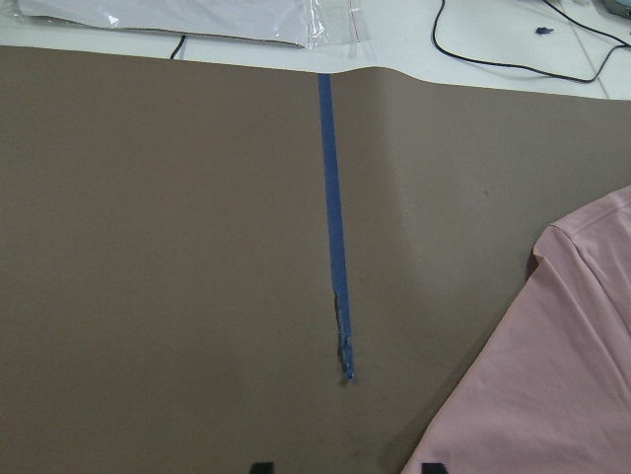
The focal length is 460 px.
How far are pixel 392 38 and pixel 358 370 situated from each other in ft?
1.565

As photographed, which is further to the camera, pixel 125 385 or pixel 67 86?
pixel 67 86

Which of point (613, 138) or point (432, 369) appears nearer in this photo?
point (432, 369)

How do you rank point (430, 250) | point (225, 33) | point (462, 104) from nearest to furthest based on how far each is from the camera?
1. point (430, 250)
2. point (462, 104)
3. point (225, 33)

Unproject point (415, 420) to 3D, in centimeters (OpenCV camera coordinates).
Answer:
(5.6, 10.2, 25.9)

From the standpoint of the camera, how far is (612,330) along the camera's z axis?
0.307 metres

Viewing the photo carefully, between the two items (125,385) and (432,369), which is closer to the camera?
(125,385)

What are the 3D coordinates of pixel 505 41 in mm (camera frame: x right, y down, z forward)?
(261, -272, 631)

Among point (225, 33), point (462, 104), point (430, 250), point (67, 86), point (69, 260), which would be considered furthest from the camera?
point (225, 33)

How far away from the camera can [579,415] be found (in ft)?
0.901

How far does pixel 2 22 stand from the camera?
0.503 metres

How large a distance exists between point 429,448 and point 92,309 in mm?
204

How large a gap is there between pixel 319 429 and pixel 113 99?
27.4 centimetres

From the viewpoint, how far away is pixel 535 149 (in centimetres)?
38.3

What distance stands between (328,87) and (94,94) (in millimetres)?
181

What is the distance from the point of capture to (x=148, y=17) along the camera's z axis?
53.7cm

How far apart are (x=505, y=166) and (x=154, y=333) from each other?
0.289 m

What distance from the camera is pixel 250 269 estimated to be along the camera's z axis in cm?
29.0

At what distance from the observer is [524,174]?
14.45 inches

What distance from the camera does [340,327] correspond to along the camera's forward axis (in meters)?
0.278

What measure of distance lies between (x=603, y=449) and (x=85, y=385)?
0.295m

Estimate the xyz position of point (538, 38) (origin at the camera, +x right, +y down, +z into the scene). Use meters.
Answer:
(0.316, -0.286, 0.649)

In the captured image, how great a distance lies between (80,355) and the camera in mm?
249
